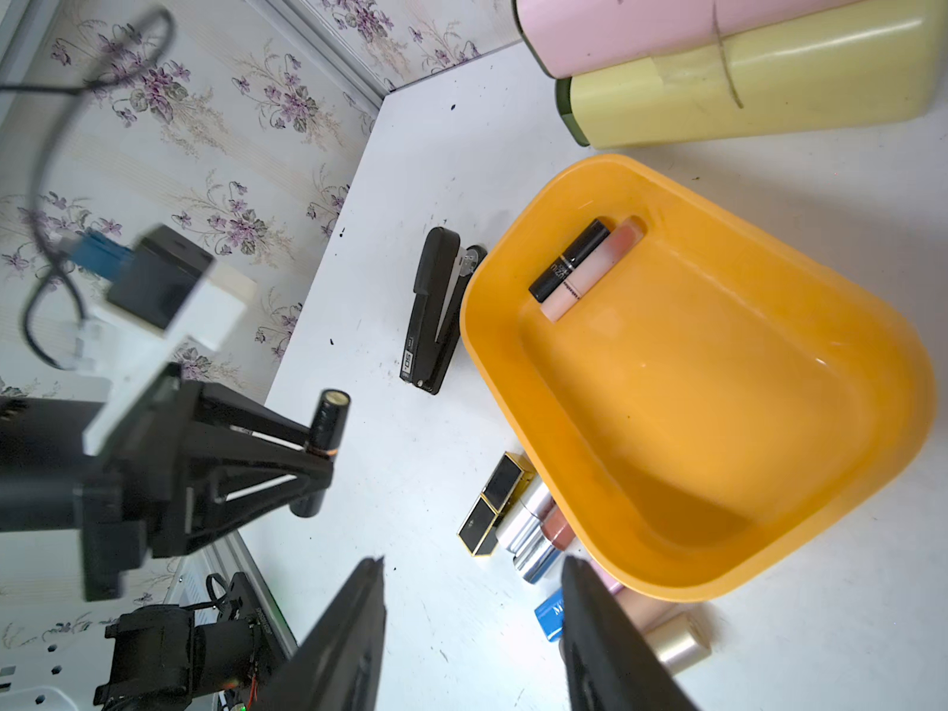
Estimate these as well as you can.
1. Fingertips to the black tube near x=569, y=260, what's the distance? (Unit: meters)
0.267
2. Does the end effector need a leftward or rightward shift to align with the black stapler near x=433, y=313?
left
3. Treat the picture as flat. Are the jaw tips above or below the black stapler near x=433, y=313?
below
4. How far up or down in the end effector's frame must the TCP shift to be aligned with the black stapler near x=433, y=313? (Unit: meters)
down 0.054
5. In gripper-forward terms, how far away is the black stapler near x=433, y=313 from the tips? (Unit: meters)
0.301
